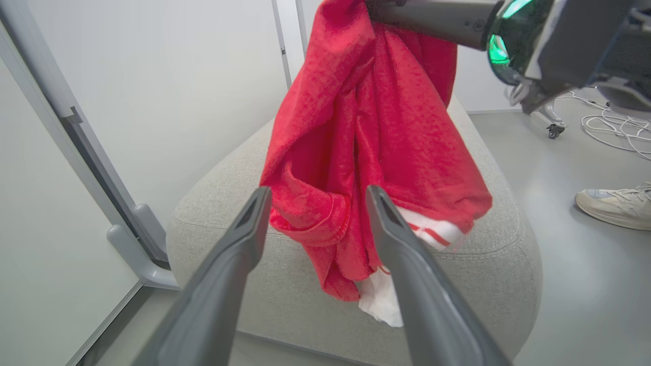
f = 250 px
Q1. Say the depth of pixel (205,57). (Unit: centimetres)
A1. 82.6 cm

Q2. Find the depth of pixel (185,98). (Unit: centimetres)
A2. 75.8 cm

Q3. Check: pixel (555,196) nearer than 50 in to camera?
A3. yes

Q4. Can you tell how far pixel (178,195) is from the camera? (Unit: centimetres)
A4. 74.5 cm

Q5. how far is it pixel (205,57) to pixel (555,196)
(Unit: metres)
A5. 1.266 m

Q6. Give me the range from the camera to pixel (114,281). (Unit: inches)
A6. 22.0 in

